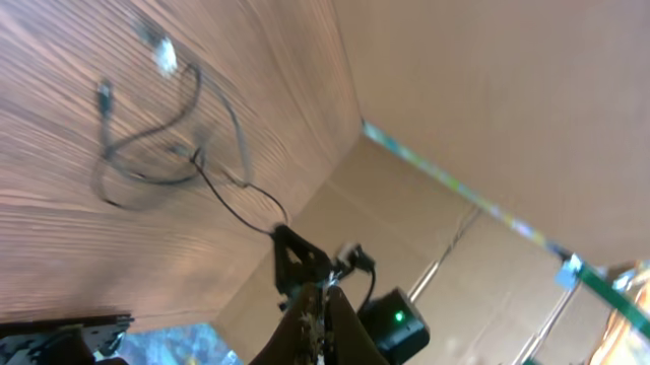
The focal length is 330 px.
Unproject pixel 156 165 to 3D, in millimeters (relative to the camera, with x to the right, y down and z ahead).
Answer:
(-271, -28, 527)

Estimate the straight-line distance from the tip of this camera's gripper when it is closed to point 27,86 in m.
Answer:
0.414

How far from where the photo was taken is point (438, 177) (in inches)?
40.94

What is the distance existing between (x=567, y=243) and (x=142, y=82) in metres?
0.986

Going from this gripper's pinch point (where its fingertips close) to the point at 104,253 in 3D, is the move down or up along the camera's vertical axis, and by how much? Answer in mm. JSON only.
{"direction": "down", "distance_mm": 84}

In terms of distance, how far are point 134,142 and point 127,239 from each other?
19.5 cm

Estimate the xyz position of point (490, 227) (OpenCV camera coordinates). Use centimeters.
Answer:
(48.0, 13.0, 96.3)

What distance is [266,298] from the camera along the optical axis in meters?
1.049

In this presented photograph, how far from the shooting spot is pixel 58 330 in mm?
520

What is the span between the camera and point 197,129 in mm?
550

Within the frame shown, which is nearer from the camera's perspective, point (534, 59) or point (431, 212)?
point (534, 59)

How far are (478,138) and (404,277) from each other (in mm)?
468

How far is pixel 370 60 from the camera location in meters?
0.736

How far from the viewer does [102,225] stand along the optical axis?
0.509m

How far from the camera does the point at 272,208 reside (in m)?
0.929

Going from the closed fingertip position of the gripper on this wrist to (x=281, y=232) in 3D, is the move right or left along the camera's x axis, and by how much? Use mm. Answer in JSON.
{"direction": "left", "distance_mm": 60}

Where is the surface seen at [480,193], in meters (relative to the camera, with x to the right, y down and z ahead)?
(0.442, 0.028, 0.940)

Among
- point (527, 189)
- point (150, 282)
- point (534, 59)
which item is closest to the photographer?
point (534, 59)

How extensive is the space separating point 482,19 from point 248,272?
908 millimetres

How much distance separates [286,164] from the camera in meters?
0.853

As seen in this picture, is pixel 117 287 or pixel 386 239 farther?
pixel 386 239

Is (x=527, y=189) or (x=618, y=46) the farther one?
(x=527, y=189)

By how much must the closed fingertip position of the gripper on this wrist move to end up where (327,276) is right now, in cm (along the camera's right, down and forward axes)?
(0.3, 8.1, 31.3)

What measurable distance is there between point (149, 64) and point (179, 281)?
52.4 cm

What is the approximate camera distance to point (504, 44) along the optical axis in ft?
1.511

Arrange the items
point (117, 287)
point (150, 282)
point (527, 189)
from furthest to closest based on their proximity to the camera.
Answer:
1. point (527, 189)
2. point (150, 282)
3. point (117, 287)

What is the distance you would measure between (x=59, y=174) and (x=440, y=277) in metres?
0.900
